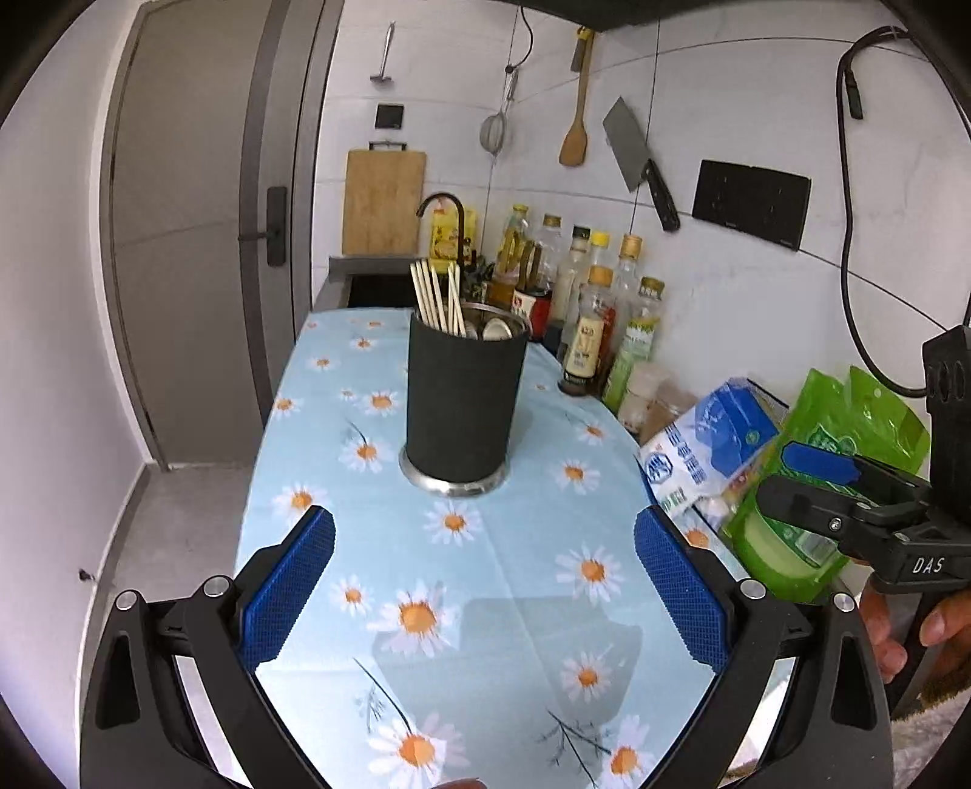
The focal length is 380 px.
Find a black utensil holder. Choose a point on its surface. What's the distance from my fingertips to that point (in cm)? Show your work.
Where the fingertips would meet: pixel (487, 504), depth ≈ 13.1 cm
Black utensil holder: pixel (463, 385), depth ≈ 30.6 cm
Ahead = object depth − fingertip depth = 30.6 − 13.1 = 17.5 cm
Right of the fingertips ≈ -2.0 cm
Down from the fingertips ≈ -5.2 cm
Distance = √(ahead² + right² + down²) = √(17.5² + (-2.0)² + (-5.2)²) = 18.4 cm
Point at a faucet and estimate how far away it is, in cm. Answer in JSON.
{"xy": [446, 195], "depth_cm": 97.2}
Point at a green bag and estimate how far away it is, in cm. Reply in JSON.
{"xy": [783, 549], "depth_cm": 26.5}
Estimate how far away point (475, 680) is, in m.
0.207
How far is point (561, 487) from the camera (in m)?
0.392
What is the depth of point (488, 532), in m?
0.328
